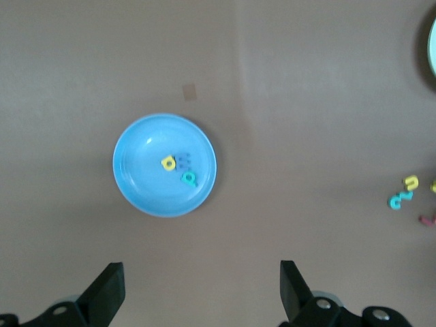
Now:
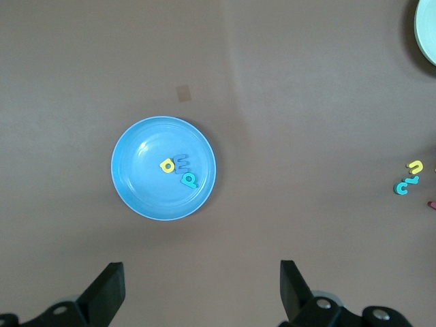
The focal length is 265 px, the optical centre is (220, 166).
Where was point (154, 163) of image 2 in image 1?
[155, 160]
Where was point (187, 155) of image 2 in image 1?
[188, 154]
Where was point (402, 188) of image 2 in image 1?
[396, 202]
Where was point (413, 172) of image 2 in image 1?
[408, 187]
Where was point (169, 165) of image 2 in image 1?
[170, 162]
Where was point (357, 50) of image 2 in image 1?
[368, 62]
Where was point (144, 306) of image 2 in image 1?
[138, 294]
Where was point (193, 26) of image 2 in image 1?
[204, 24]
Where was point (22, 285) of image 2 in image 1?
[20, 266]
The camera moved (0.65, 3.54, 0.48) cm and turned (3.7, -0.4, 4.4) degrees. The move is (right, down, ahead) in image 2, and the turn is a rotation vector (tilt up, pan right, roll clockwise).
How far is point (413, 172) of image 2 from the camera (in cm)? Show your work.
Match in image 1: (408, 187)
Lens distortion: small
Without the rotation = (408, 187) rotated by (-3.7, 0.4, -4.4) degrees = (414, 190)
Shift in y = 190 - 172 = 18 px
Pixels from centre = 190 - 166 = 24 px
Depth = (focal length * move down - pixels from centre * move ahead) / shift = (265 * 3.54 - 24 * 0.48) / 18 = (938.1 - 11.52) / 18 = 926.58 / 18 = 51.5 cm
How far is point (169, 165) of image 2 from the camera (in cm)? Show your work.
Match in image 1: (170, 162)
Lens distortion: small
Without the rotation = (170, 162) rotated by (-3.7, 0.4, -4.4) degrees = (172, 183)
Shift in y = 183 - 165 = 18 px
Pixels from centre = 183 - 166 = 17 px
Depth = (focal length * move down - pixels from centre * move ahead) / shift = (265 * 3.54 - 17 * 0.48) / 18 = (938.1 - 8.16) / 18 = 929.94 / 18 = 51.7 cm
